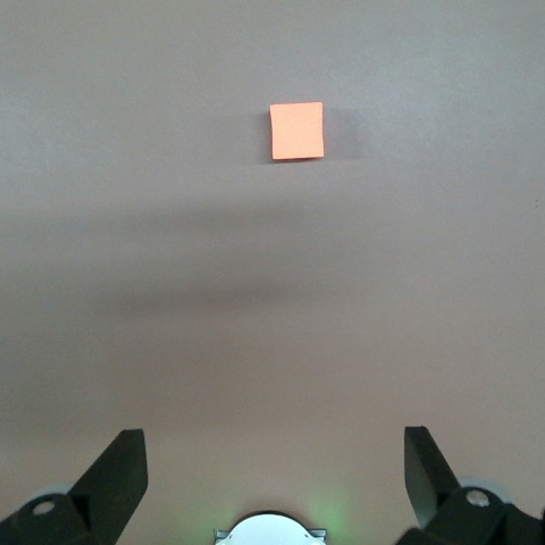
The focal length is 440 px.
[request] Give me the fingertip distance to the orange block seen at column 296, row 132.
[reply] 41.3 centimeters
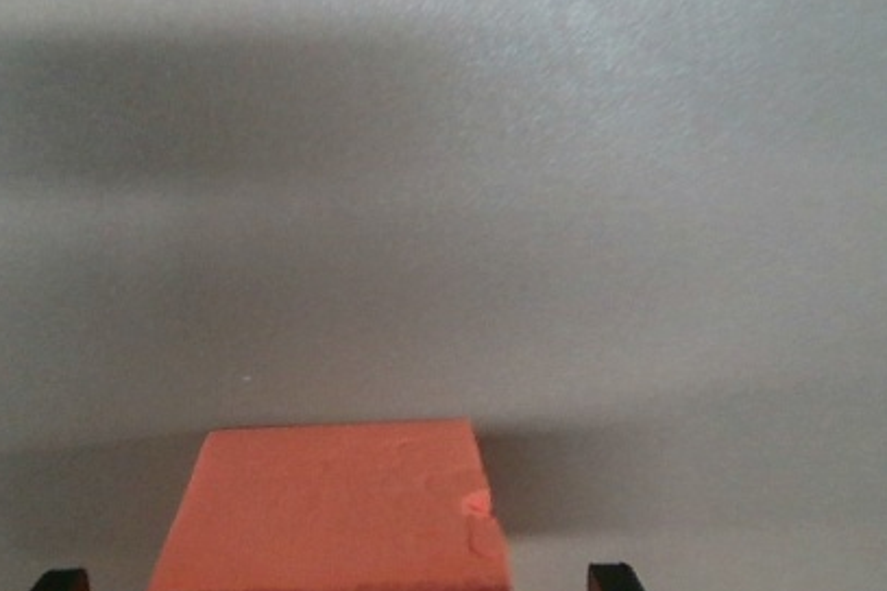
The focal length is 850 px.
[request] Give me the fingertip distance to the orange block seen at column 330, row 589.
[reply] 3.4 centimeters
